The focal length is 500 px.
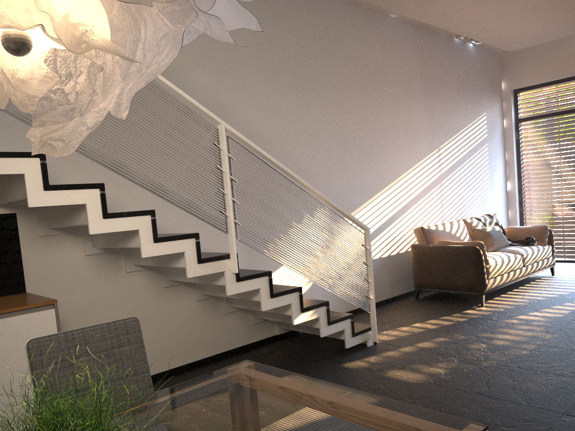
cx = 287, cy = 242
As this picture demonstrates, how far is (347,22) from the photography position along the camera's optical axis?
222 inches

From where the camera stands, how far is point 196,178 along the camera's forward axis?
315 cm

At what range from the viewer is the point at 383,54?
609 cm

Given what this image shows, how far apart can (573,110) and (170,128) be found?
7.12 meters

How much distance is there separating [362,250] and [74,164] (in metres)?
2.38

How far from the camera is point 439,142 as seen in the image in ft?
22.9

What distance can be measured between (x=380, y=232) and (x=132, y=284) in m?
3.24

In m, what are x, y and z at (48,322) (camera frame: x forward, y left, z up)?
(2.86, 1.37, -0.46)

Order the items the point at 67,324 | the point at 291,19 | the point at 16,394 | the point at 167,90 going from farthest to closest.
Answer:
the point at 291,19, the point at 167,90, the point at 67,324, the point at 16,394

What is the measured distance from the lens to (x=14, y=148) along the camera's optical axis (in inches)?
130

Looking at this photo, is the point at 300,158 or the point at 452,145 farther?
the point at 452,145

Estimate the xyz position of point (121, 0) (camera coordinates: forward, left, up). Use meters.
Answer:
(0.78, 0.26, 0.38)

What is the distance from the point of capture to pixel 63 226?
3171 millimetres

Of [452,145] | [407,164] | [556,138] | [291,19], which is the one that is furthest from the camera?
[556,138]

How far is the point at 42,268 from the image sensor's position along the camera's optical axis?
3.41 meters

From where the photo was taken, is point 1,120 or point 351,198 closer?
point 1,120

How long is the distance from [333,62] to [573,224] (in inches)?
200

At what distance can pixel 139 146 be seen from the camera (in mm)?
2883

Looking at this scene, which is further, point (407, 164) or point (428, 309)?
point (407, 164)

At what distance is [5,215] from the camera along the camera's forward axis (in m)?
3.24

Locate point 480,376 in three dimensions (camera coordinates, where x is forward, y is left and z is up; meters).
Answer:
(3.51, -1.37, -0.94)

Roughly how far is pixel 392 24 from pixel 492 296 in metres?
3.58

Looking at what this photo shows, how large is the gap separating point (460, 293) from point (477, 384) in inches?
98.2
